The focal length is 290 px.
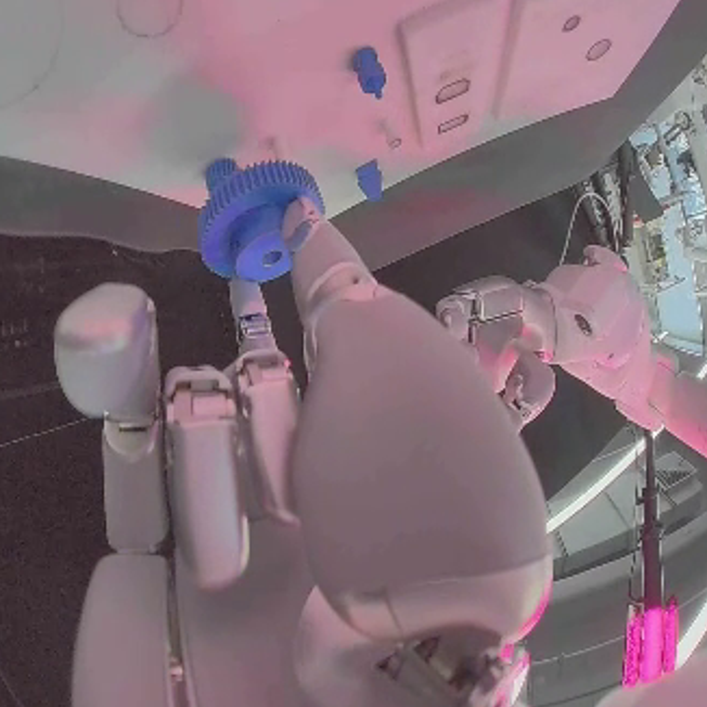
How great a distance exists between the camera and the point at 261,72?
0.110 meters

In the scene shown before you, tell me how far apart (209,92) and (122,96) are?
0.137 feet

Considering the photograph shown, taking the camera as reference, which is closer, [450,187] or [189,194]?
[189,194]

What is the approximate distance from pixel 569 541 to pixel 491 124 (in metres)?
3.107

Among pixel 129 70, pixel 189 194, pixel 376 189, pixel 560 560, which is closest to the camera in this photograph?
pixel 129 70

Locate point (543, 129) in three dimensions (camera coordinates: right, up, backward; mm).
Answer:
(210, 189, -243)

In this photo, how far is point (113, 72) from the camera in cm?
6.9

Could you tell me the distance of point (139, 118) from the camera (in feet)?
0.319

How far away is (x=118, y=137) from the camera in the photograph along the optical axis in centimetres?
9.9

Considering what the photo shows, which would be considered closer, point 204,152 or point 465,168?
point 204,152

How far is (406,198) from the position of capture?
0.341 metres

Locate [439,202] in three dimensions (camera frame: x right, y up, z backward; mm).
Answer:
(129, 176, -400)

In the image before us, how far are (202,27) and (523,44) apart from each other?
0.576 feet

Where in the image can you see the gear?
[261, 220]

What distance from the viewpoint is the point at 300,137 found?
6.66 inches

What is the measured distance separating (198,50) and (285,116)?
2.64 inches

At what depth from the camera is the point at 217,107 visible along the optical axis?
0.386ft

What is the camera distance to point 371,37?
0.112 meters
